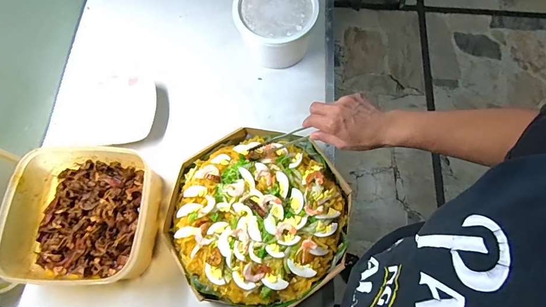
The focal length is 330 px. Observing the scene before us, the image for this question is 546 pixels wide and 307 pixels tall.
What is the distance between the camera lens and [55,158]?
57.6 centimetres

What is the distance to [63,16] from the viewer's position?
0.744 metres

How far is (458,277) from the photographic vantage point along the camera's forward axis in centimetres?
21.9

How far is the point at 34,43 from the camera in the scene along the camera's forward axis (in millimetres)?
674

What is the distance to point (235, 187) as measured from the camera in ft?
1.851

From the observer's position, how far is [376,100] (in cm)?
149.0

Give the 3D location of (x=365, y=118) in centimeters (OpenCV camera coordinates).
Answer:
(13.1, -4.9, 45.4)

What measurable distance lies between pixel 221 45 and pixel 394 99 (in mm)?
1009

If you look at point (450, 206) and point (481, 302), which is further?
point (450, 206)

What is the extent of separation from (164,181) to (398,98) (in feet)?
3.933

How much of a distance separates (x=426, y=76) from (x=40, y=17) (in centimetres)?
141.8

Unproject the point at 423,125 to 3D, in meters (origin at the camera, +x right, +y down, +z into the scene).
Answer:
(0.203, -0.038, 0.430)

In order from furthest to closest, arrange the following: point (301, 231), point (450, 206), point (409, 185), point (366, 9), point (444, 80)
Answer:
1. point (366, 9)
2. point (444, 80)
3. point (409, 185)
4. point (301, 231)
5. point (450, 206)

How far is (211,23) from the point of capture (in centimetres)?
76.1

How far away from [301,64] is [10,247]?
2.008 ft

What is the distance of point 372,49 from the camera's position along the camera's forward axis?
1554mm

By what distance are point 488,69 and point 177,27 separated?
140.9 cm

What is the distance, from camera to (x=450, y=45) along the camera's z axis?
4.977ft

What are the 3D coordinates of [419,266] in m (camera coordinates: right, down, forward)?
(0.117, 0.090, 0.250)

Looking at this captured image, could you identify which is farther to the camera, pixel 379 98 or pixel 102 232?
pixel 379 98

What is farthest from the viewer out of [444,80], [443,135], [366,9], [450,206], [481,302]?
[366,9]

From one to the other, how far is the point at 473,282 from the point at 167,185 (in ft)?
1.741

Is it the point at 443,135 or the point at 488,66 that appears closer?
the point at 443,135
